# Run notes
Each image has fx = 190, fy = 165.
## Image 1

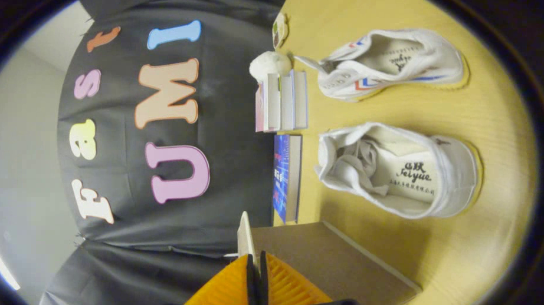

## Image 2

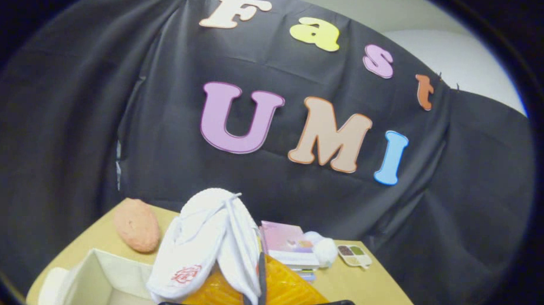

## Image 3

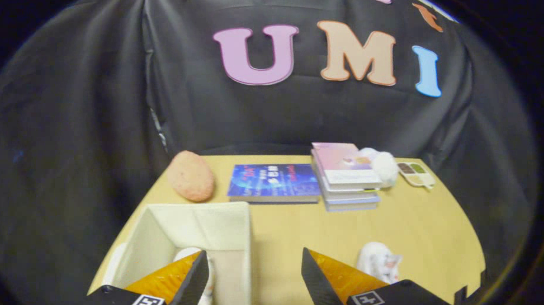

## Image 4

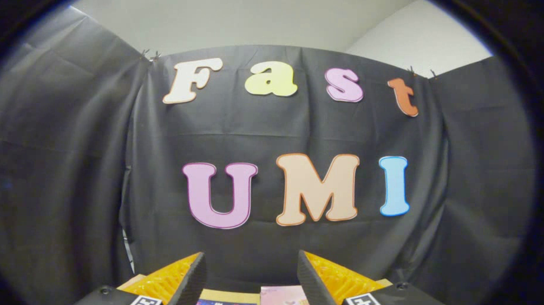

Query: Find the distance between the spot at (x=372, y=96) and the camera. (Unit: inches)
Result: 34.6
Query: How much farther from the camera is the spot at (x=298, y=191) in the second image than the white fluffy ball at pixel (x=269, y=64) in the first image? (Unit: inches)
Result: 13.0
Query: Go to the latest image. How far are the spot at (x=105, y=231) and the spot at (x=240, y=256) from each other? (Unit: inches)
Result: 25.1
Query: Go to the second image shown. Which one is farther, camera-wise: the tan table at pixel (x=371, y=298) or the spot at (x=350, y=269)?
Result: spot at (x=350, y=269)
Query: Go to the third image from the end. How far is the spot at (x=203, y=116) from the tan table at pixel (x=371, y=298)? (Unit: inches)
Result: 38.7
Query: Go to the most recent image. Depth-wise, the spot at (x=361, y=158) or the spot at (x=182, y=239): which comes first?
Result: spot at (x=182, y=239)
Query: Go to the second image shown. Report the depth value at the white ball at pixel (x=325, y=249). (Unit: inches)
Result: 21.0
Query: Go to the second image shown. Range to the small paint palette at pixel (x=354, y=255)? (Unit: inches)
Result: 24.9
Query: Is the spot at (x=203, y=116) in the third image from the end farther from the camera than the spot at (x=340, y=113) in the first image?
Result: Yes.
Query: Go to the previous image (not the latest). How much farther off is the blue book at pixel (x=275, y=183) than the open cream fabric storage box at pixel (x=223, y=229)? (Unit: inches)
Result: 8.3
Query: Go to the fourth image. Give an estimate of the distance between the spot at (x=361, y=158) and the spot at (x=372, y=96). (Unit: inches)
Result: 15.7
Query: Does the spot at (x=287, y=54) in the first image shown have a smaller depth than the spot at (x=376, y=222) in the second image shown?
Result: Yes.
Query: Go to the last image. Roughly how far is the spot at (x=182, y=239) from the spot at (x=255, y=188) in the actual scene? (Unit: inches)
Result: 16.0
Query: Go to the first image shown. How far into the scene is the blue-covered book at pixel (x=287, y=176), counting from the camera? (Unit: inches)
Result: 19.8
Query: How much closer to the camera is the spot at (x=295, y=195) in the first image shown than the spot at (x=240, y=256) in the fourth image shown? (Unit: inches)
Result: 6.7
